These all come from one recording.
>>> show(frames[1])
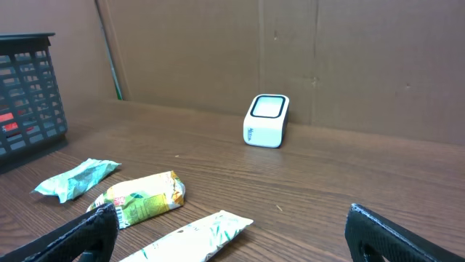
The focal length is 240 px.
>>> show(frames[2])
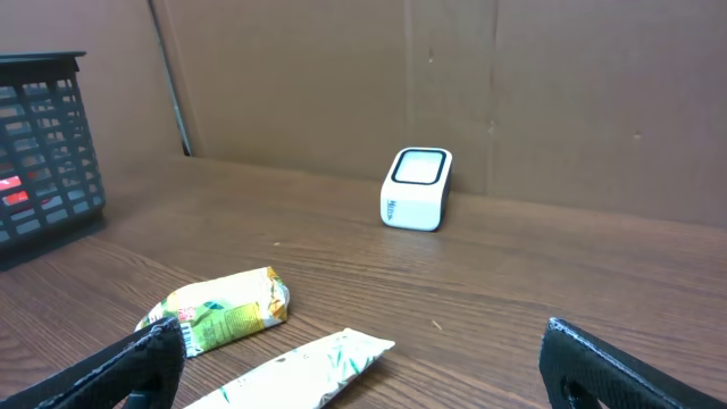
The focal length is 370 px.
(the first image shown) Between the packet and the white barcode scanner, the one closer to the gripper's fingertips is the packet.
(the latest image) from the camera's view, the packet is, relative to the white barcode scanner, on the left.
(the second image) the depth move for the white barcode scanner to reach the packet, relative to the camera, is closer
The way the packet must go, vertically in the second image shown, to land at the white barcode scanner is up.
